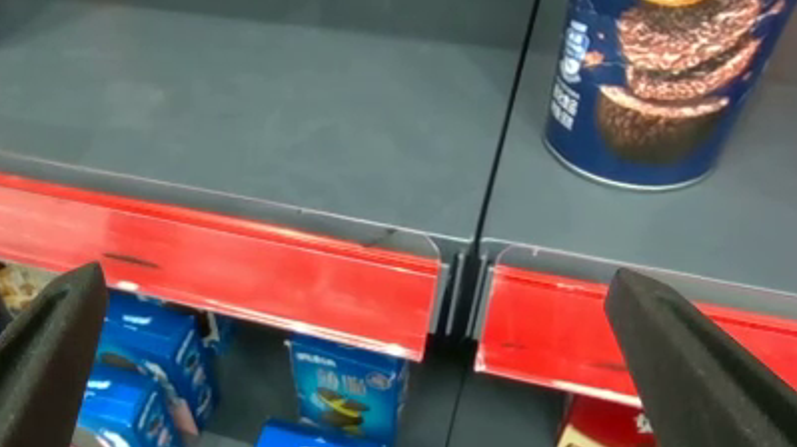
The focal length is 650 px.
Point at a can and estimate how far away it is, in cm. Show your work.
Pixel: (680, 14)
Endpoints: (567, 35), (760, 75)
Apparent span = sqrt((760 - 567)**2 + (75 - 35)**2) = 197 px
Real span ~ 6.5 cm
Distance from the camera = focal length * real span / apparent span = 650 * 6.5 / 197 = 21.4 cm
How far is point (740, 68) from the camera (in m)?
0.21
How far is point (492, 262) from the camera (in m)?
0.23
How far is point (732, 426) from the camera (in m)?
0.09
